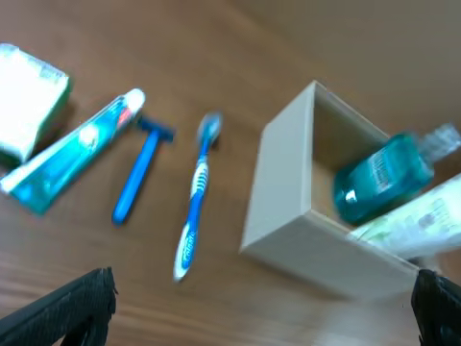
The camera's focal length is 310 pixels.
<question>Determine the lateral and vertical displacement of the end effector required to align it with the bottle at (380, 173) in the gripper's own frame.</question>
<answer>144 millimetres to the right, 99 millimetres down</answer>
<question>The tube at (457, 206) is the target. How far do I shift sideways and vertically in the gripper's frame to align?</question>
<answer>181 millimetres to the right, 84 millimetres down</answer>
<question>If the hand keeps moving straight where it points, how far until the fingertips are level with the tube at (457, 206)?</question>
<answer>179 millimetres</answer>
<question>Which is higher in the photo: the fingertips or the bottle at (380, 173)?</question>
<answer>the bottle at (380, 173)</answer>
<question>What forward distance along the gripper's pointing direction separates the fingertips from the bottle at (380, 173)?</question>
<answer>281 millimetres</answer>
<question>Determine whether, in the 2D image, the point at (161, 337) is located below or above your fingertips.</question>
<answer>below</answer>
